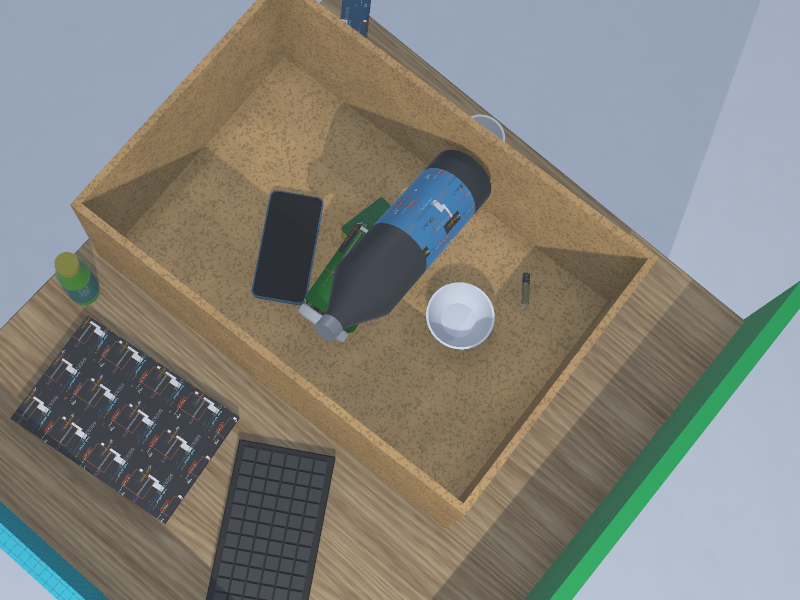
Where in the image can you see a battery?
[525,288]

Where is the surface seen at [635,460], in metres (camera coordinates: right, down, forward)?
(0.319, 0.217, 1.705)

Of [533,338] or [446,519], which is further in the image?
[533,338]

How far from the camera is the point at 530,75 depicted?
9.328 feet

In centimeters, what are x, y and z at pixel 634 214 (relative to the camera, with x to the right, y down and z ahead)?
(51.7, -18.8, 277.9)

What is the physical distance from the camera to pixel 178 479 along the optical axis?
1.648 m

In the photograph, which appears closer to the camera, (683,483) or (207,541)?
(207,541)

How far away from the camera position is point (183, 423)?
1666 mm

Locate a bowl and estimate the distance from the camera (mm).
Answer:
(460,315), 1740 mm

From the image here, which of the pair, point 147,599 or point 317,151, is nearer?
point 147,599

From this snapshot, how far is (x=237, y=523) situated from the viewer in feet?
5.379

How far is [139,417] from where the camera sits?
1664 millimetres

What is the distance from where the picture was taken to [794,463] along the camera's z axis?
8.750 feet

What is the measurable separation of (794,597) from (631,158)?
0.998 m

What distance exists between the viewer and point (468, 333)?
173.5cm

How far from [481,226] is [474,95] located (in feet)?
3.617

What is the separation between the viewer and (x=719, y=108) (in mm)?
2857

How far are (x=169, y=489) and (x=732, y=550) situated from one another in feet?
4.629

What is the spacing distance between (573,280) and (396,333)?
0.858 feet
